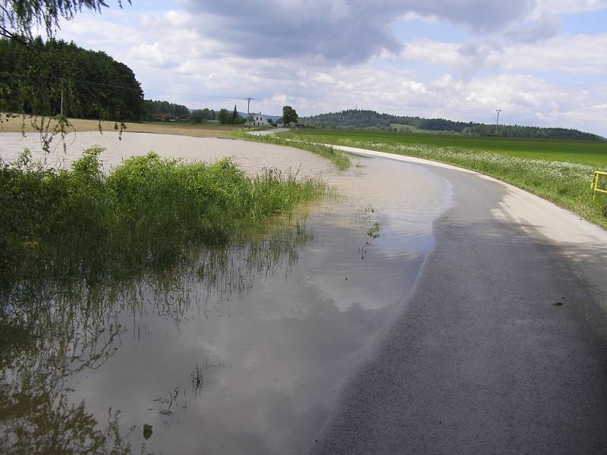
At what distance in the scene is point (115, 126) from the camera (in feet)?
24.1

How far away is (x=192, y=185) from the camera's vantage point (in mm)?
14000

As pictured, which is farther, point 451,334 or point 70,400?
point 451,334

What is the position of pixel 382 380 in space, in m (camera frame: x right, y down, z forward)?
(0.77, 1.48, 4.98)

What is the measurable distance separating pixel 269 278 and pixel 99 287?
8.63 ft

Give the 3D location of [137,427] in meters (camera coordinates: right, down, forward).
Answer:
(-1.32, 1.59, 4.11)

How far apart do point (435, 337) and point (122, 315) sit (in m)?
3.84

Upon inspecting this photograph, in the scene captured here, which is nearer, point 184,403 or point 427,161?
point 184,403

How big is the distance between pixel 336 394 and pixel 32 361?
9.95ft

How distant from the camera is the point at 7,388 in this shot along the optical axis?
4.59m

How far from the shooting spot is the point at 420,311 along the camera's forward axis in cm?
704

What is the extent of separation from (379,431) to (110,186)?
33.4 feet

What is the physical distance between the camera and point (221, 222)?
1166 cm

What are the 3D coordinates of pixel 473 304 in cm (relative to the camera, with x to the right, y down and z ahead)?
(241, 109, 732)

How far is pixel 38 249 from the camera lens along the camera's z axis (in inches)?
330

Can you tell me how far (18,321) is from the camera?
604 centimetres

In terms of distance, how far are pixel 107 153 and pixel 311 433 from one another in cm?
2883

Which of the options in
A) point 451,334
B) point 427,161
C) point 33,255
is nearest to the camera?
point 451,334

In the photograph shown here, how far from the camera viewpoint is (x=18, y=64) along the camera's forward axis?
7043 millimetres

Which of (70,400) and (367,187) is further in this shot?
(367,187)

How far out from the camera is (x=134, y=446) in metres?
3.86

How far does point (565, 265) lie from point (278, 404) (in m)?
7.36

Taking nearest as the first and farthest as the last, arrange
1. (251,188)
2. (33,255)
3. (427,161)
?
(33,255) → (251,188) → (427,161)
